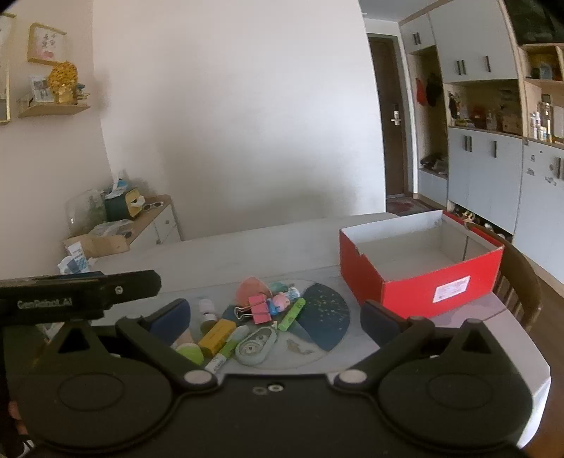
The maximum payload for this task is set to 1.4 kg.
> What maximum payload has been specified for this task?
1.4 kg
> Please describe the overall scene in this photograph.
The photograph shows a light-coloured table in a room with pale walls, seen past the black parts of a gripper in the foreground. A collection of small colourful items and an open box with red outer sides rest on the table. White cabinets and a dark door are visible in the background.
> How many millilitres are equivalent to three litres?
Three litres are equivalent to 3,000 millilitres.
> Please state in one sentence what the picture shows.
The picture shows a gripper's view of a pale table holding an assortment of small objects and an open red-sided box, with cabinets and a door beyond.
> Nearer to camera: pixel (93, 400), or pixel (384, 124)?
pixel (93, 400)
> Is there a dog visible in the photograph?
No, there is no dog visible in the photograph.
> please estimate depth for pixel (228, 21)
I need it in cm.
102.2
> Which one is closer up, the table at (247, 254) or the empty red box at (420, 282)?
empty red box
